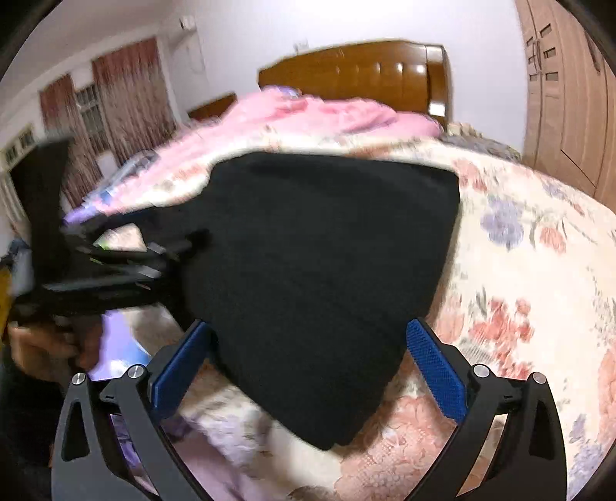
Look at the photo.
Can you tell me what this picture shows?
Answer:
A black piece of clothing is held up by grippers in front of a bed with a floral cover, in a room with a wooden headboard, curtains and a wooden wardrobe.
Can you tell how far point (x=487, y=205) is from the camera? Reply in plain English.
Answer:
From the lens, point (x=487, y=205) is about 24.3 centimeters away.
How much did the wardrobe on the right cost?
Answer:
I can't tell its price from the photo.
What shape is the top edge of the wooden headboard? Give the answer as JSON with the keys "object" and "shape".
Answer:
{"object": "wooden headboard", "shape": "gently curved"}
